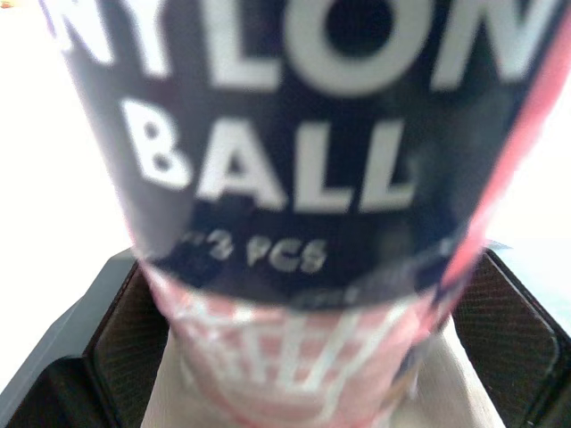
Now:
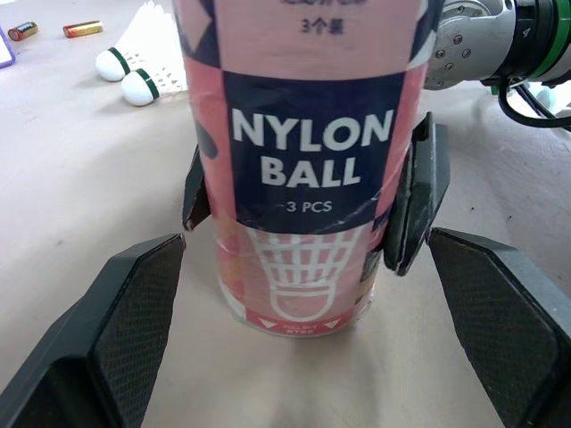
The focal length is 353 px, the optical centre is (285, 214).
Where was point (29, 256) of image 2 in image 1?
out of view
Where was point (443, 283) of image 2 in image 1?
on the gripper
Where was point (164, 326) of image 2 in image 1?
on the gripper
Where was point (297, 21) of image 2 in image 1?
out of view
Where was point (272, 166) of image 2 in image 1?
moved
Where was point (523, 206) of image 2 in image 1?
out of view
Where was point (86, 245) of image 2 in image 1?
out of view
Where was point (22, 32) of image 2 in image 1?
out of view
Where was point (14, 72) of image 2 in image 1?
out of view
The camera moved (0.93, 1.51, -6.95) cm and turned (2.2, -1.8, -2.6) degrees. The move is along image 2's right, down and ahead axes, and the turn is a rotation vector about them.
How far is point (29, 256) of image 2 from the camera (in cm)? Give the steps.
Match in image 1: out of view, so can't triangulate
Depth by eye ~ 15.8 cm
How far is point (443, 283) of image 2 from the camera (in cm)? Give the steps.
Match in image 1: it moves with the camera, so can't triangulate
Depth by eye ~ 8.7 cm
